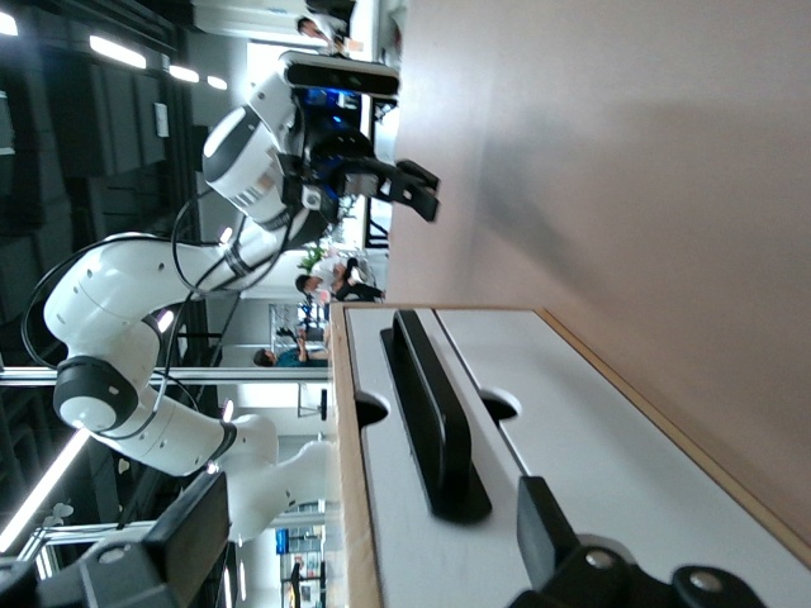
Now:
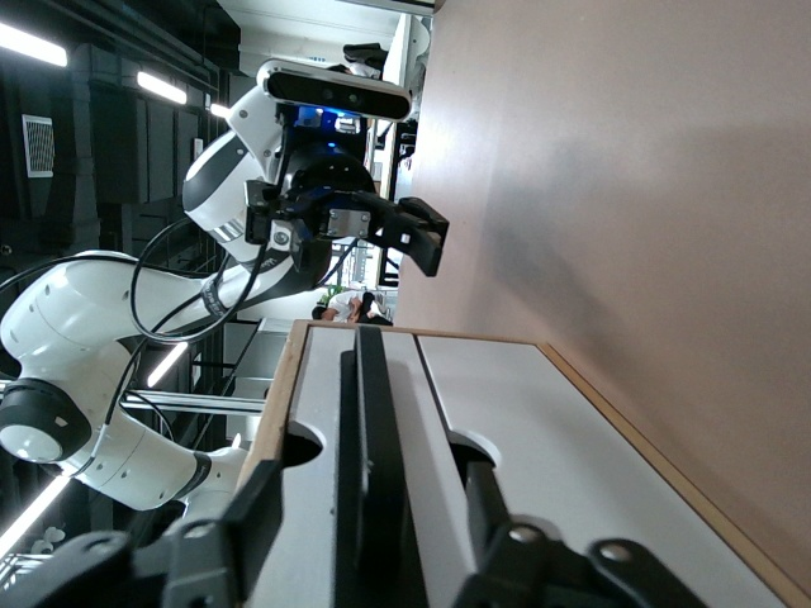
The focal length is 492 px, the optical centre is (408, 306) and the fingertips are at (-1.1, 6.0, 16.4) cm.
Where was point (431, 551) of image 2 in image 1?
[486, 474]
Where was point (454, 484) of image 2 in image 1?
[491, 428]
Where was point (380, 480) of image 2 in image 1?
[452, 425]
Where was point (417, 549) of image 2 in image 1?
[477, 473]
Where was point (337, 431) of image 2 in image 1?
[396, 395]
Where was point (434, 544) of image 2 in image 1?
[486, 469]
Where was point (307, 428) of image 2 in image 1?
[371, 395]
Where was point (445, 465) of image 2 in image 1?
[481, 415]
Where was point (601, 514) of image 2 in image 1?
[608, 455]
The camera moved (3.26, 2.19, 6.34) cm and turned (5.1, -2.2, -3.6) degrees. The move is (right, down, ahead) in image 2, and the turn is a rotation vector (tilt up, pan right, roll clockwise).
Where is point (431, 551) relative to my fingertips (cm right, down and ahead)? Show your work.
In image 1: (486, 474)
Lens distortion: small
Corrected for the turn = (486, 474) rotated by (-5.1, 2.2, 3.6) degrees = (496, 531)
Shift in x = 496 - 431 = 65 px
Pixels from centre = 496 - 408 = 88 px
Depth = (focal length * move right - pixels from centre * move ahead) / shift = (492 * 3.26 - 88 * 6.34) / 65 = (1603.92 - 557.92) / 65 = 1046 / 65 = 16.1 cm
Right of the camera = (x - centre x) * depth / focal length = (431 - 408) * 16.1 / 492 = 0.8 cm
Down from the camera = (y - centre y) * depth / focal length = (551 - 306) * 16.1 / 492 = 8.0 cm
Offset = (right, down, depth) - fingertips = (0.8, 8.0, 16.1) - (-1.1, 6.0, 16.4) = (1.9, 2.0, -0.3) cm
Between the fingers? no
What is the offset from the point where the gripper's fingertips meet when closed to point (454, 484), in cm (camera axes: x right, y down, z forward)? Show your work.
In image 1: (491, 428)
Lens distortion: small
Corrected for the turn = (491, 428) rotated by (-5.1, 2.2, 3.6) degrees = (504, 483)
Shift in x = 504 - 454 = 50 px
Pixels from centre = 504 - 408 = 96 px
Depth = (focal length * move right - pixels from centre * move ahead) / shift = (492 * 3.26 - 96 * 6.34) / 50 = (1603.92 - 608.64) / 50 = 995.28 / 50 = 19.9 cm
Right of the camera = (x - centre x) * depth / focal length = (454 - 408) * 19.9 / 492 = 1.9 cm
Down from the camera = (y - centre y) * depth / focal length = (484 - 306) * 19.9 / 492 = 7.2 cm
Offset = (right, down, depth) - fingertips = (1.9, 7.2, 19.9) - (-1.1, 6.0, 16.4) = (3.0, 1.2, 3.5) cm
Between the fingers? no
